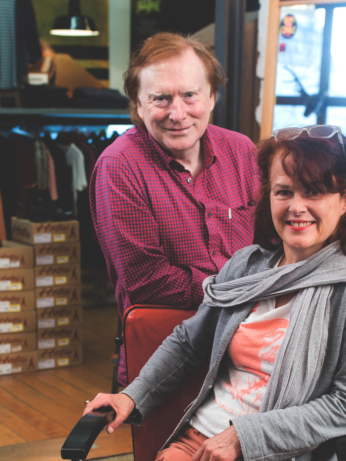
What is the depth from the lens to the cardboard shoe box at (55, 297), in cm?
413.3
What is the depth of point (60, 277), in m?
4.125
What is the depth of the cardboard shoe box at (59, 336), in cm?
417.2
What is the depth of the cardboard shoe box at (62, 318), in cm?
414.8
